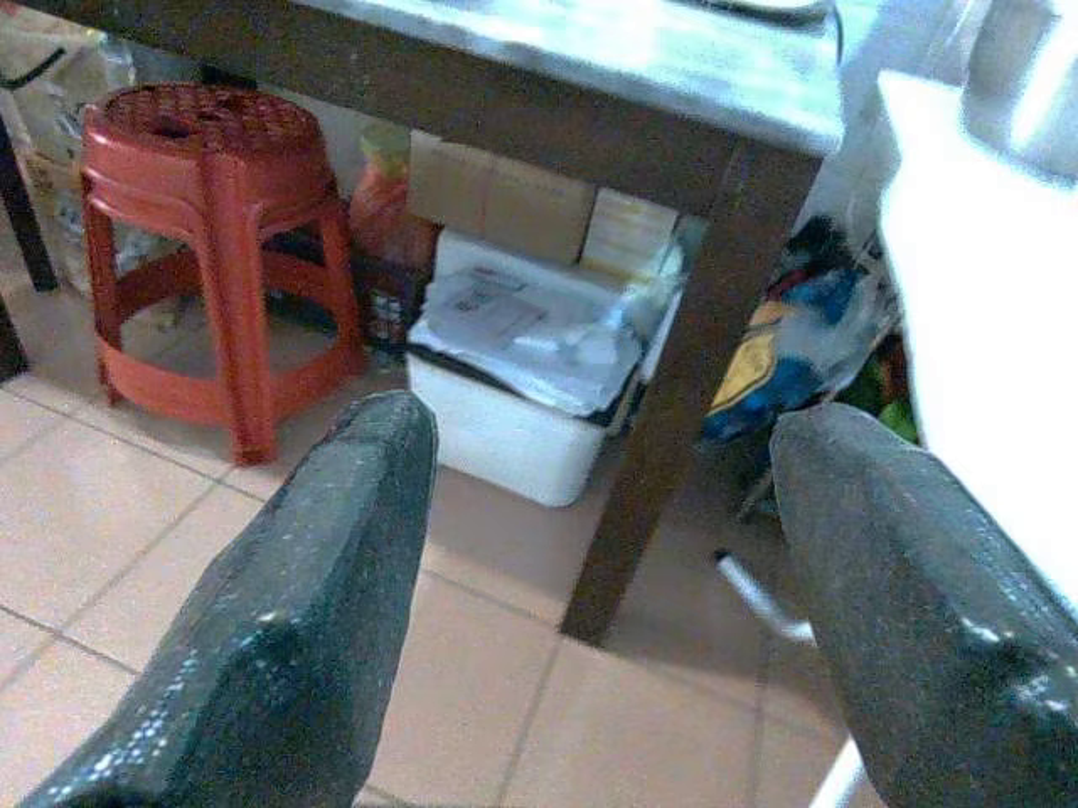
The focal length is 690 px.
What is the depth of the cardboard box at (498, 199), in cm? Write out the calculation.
Actual span ≈ 29.9 cm
Edge pixels: (409, 171), (585, 228)
Apparent span = √((585 − 409)² + (228 − 171)²) = 185 px
Depth = focal length × actual span ÷ apparent span = 690 × 29.9 ÷ 185 = 111.5 cm
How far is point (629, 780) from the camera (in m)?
0.812
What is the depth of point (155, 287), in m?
1.135
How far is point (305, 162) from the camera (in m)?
0.909
